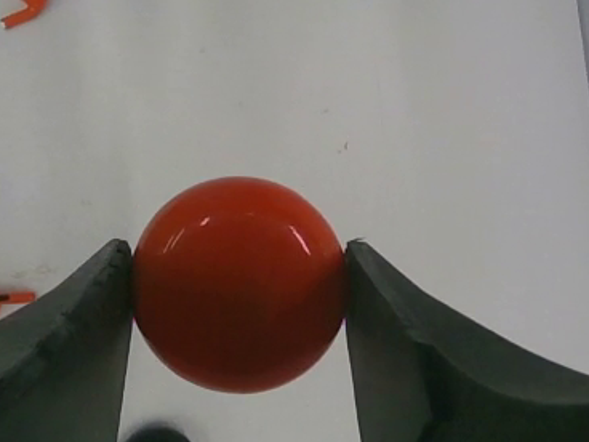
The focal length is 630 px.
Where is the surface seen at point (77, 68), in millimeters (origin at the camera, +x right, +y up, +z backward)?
(-123, 86, -339)

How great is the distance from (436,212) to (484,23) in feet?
0.57

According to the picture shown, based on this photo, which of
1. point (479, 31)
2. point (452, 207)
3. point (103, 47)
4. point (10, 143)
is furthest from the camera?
point (479, 31)

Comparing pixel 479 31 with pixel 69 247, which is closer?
pixel 69 247

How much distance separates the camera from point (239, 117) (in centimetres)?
39.3

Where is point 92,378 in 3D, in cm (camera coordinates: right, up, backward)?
(-3.4, -2.6, -10.3)

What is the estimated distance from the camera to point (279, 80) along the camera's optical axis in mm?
411

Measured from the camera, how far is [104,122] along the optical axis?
346 millimetres

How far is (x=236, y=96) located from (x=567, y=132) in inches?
13.11

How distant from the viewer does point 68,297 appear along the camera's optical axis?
104 mm

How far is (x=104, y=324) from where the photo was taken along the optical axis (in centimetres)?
11.2

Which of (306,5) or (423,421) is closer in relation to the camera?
(423,421)

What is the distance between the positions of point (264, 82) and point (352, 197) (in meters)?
0.10

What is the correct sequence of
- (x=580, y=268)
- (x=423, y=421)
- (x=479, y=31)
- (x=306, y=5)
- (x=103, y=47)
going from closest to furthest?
(x=423, y=421) → (x=103, y=47) → (x=306, y=5) → (x=479, y=31) → (x=580, y=268)

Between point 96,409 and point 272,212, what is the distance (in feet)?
0.17

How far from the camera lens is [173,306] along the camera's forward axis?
0.13m

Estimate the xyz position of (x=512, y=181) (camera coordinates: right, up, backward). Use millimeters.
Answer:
(179, 33, -527)

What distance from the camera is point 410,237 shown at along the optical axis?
0.46m

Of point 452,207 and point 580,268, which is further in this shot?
point 580,268

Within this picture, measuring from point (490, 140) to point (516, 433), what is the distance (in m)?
0.49

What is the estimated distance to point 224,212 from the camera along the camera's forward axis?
5.20 inches

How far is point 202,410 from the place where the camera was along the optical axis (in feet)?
1.21

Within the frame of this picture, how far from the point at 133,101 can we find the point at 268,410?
0.20 metres
